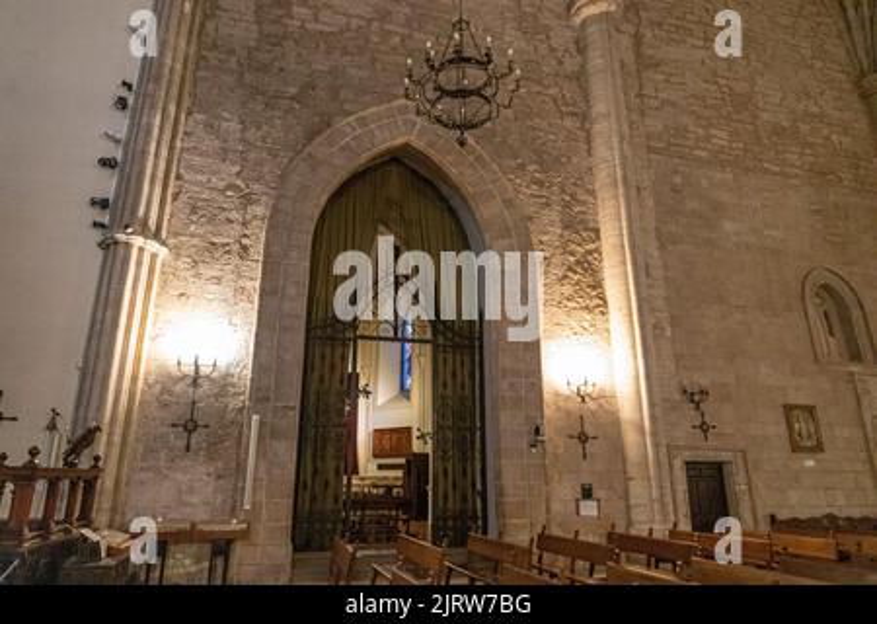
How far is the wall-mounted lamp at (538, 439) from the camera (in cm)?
702.7
